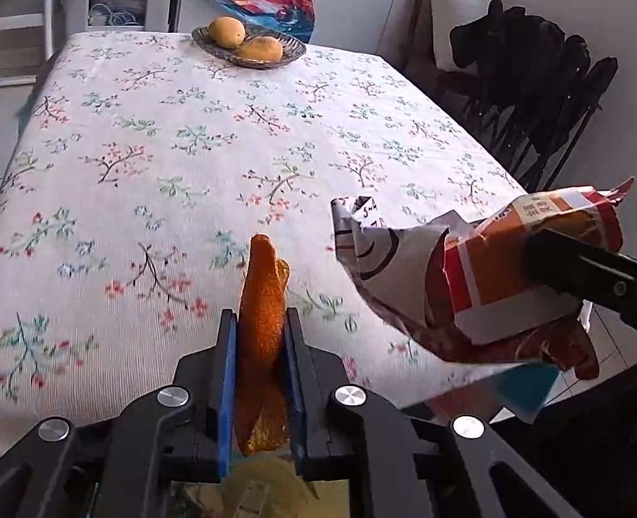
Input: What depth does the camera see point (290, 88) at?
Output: ~0.416 metres
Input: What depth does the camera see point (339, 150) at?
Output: ~0.348 metres
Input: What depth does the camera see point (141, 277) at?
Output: ~0.190 metres
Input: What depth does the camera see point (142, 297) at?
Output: ~0.182 metres
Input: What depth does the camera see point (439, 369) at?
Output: ~0.217 metres
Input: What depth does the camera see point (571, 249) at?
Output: ~0.112 metres
